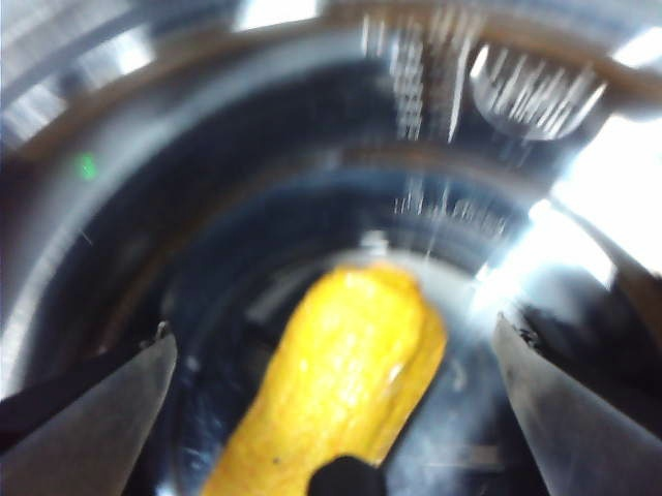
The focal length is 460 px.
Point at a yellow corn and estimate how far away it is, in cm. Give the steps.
Position in the image: (351, 371)
Edge pixels: (268, 366), (398, 433)
Size in pixels = √((398 - 268)² + (433 - 366)²) = 146 px
Physical size ≈ 3.9 cm
Depth = focal length · physical size / size in pixels = 460 · 3.9 / 146 = 12.3 cm
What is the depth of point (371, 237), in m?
0.178
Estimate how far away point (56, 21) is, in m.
0.114
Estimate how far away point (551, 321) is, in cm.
15.5
